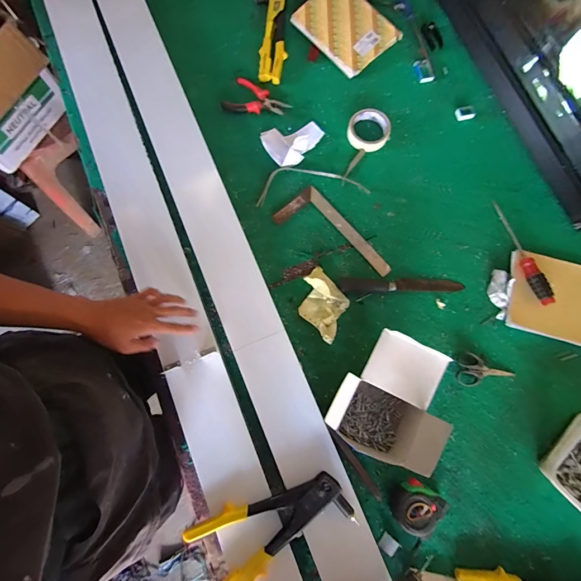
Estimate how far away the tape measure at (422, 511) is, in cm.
56.0
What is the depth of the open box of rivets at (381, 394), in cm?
55.9
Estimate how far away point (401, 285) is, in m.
0.645
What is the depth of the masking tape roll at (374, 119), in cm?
72.8
